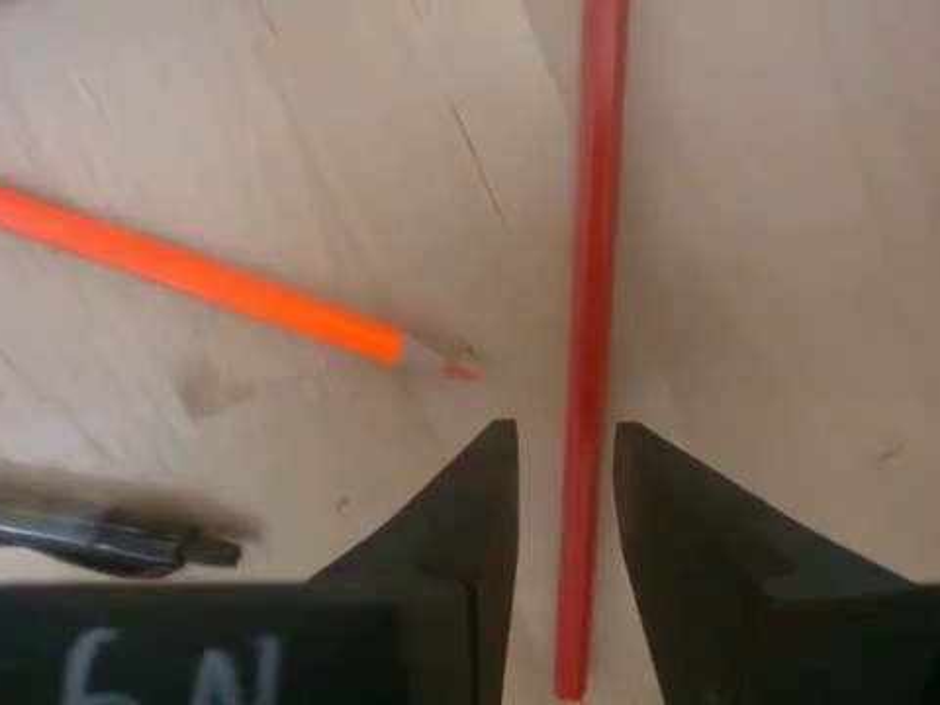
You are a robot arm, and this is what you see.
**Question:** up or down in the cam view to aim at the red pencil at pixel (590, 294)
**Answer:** Up

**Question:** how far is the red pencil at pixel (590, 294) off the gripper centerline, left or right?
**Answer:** 0.4 centimeters to the right

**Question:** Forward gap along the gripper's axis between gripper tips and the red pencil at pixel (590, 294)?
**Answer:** 2.1 centimeters

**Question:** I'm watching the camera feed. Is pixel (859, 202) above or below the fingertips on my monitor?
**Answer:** Above

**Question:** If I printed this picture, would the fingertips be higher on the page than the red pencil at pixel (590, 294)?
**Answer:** No

